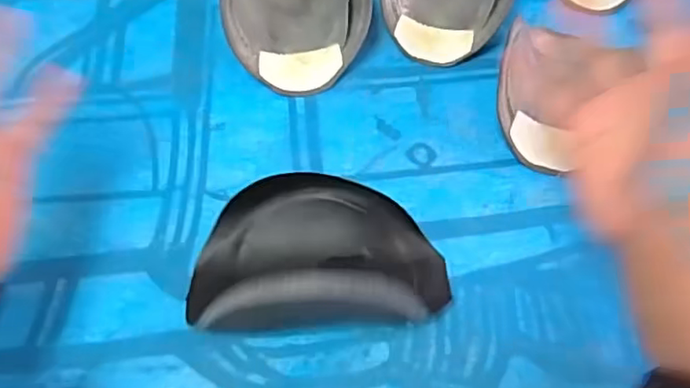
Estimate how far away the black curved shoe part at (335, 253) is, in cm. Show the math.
Edges: (186, 294), (448, 279)
Actual span ≈ 15.5 cm
Span in the image = √((448 - 186)² + (294 - 279)²) = 262 px
Focal length ≈ 610 px
Distance from the camera = focal length · actual span / span in the image = 610 · 15.5 / 262 = 36.1 cm
